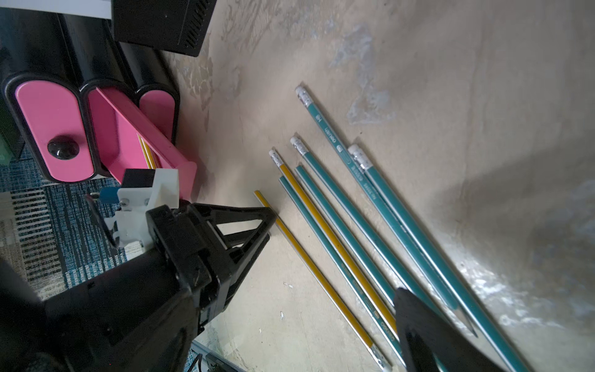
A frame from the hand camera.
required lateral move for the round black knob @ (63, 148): Left.
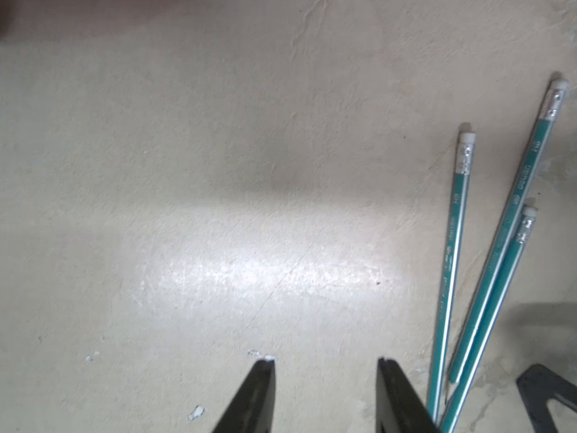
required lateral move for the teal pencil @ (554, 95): Right.
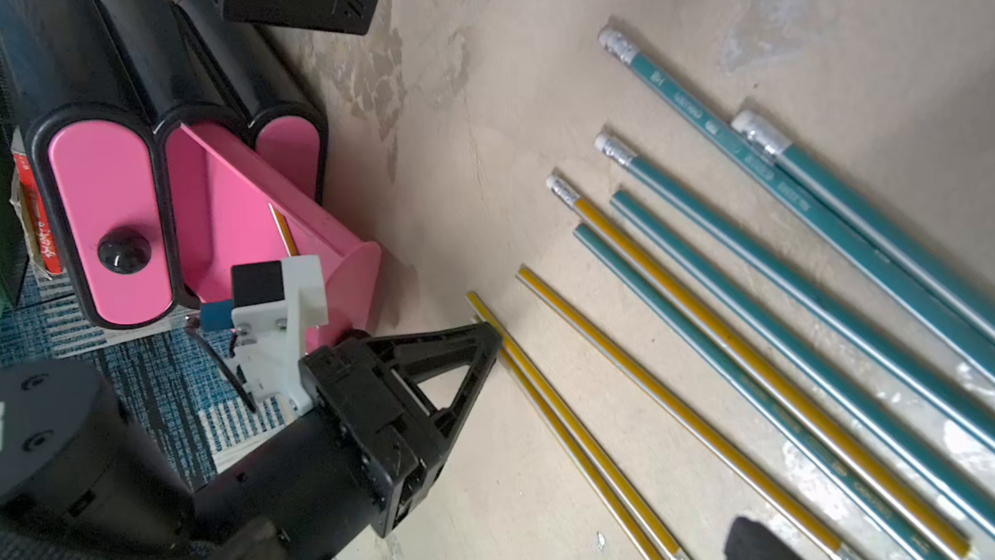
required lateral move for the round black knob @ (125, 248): Left.
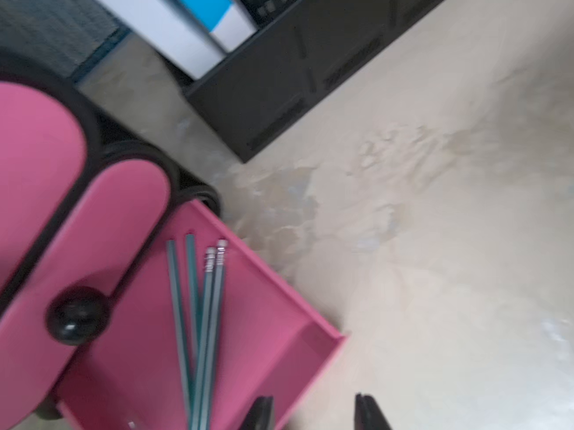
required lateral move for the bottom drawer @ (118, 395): Left.
